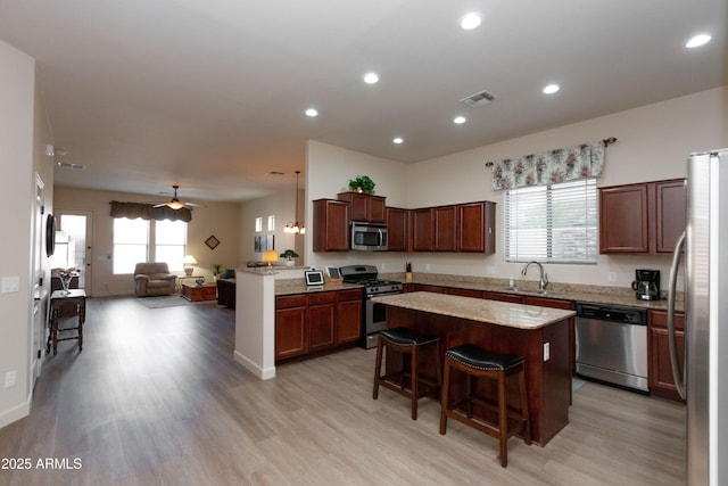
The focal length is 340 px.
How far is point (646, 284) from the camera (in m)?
3.568
